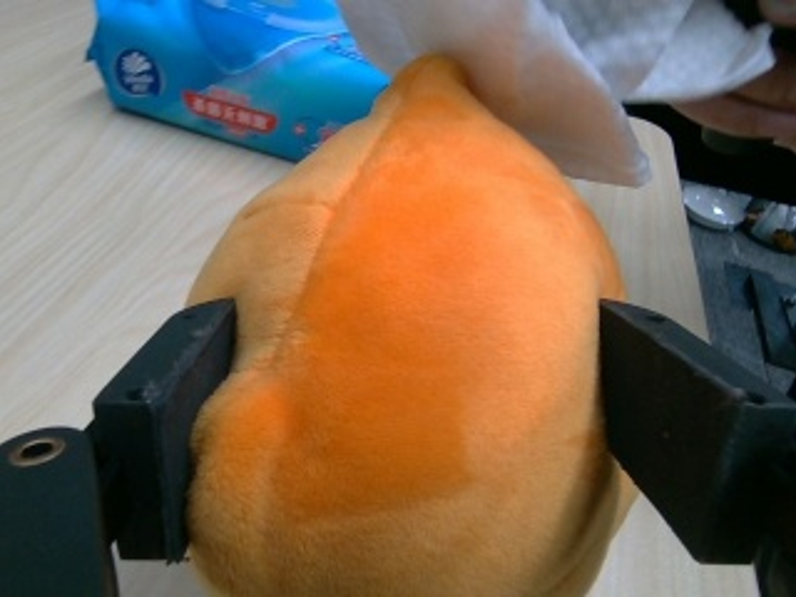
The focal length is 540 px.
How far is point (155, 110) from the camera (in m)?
0.330
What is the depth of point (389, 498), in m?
0.068
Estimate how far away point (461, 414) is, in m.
0.071
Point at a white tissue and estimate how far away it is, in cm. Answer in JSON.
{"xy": [560, 58], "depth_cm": 10.6}
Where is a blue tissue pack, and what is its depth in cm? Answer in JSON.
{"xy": [242, 68], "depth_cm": 29.5}
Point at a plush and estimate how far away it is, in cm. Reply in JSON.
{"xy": [411, 473], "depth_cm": 6.8}
